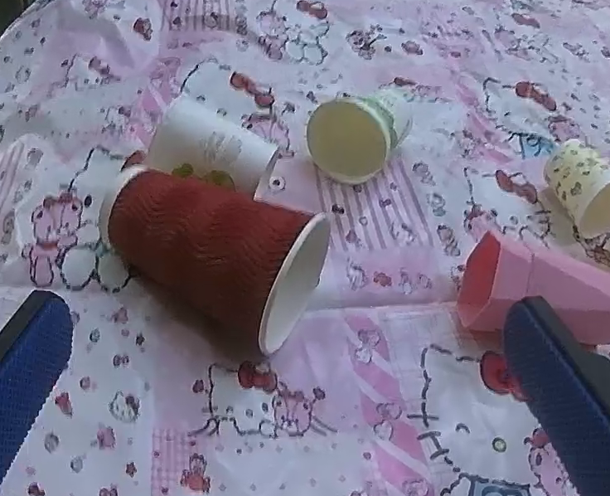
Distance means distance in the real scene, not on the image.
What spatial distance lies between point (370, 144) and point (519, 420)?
230 mm

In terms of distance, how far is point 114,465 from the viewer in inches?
9.12

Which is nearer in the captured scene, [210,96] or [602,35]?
[210,96]

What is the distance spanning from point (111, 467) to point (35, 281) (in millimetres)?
135

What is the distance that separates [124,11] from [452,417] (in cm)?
50.1

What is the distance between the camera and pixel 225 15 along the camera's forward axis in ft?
1.807

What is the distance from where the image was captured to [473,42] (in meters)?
0.597

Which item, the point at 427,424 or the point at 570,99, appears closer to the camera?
the point at 427,424

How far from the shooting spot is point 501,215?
1.369ft

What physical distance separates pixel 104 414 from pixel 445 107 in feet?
1.403

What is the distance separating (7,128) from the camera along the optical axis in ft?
1.261

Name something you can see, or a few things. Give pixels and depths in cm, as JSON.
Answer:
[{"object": "red ribbed paper cup", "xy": [213, 263], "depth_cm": 27.0}]

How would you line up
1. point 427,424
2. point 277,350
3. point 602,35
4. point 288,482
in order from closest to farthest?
1. point 288,482
2. point 427,424
3. point 277,350
4. point 602,35

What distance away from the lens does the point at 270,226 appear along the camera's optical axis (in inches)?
10.65

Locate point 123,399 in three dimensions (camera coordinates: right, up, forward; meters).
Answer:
(-0.097, -0.086, 0.261)

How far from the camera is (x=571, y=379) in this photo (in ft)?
0.276

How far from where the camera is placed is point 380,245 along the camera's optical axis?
37.7 centimetres

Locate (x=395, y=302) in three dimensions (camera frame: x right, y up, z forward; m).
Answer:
(0.062, -0.038, 0.348)
